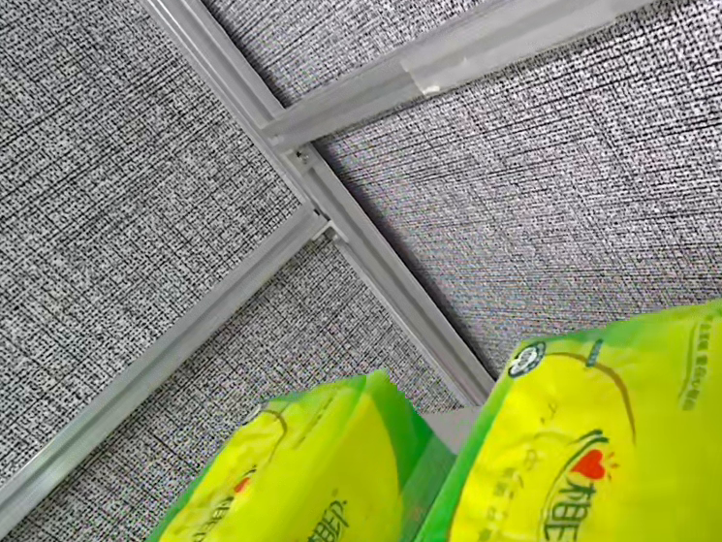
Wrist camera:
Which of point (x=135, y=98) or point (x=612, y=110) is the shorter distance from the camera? point (x=612, y=110)
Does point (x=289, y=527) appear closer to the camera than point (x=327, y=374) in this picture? yep
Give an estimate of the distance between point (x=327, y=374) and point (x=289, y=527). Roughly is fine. 563mm
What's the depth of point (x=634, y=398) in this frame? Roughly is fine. 159mm
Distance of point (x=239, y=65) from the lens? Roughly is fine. 738mm
